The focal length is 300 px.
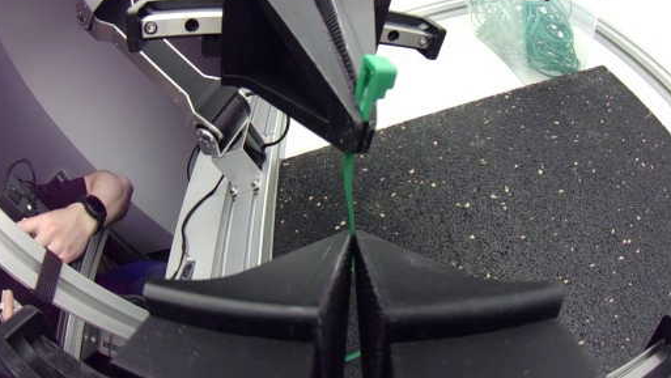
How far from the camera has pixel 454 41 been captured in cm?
52.4

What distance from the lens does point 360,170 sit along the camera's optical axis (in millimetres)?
395

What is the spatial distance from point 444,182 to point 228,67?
0.285 m

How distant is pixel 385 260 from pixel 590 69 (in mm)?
528

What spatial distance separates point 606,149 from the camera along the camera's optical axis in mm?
256

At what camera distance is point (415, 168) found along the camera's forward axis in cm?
36.3

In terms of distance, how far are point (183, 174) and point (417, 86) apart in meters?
1.594

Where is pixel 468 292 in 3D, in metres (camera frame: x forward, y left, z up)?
(0.043, -0.021, -0.017)

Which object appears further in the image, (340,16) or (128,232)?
(128,232)

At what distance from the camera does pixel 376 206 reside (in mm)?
353

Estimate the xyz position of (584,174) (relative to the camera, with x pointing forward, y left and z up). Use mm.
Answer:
(257, -287, 8)

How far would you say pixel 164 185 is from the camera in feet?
4.831

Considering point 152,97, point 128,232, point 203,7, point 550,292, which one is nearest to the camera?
point 550,292

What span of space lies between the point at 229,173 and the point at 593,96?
560 millimetres

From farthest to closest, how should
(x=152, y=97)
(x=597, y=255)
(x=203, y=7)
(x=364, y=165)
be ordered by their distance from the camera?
1. (x=152, y=97)
2. (x=364, y=165)
3. (x=597, y=255)
4. (x=203, y=7)

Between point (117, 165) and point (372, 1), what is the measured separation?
153.2 centimetres

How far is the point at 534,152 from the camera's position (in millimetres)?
304

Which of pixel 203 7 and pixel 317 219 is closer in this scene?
pixel 203 7

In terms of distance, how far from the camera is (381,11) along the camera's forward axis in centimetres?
11.2

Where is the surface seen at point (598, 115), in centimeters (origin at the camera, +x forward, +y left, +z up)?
(28.3, -36.4, 9.2)

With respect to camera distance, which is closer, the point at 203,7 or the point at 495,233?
the point at 203,7

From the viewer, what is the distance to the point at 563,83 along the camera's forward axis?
1.117 feet

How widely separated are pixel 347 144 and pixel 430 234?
257mm
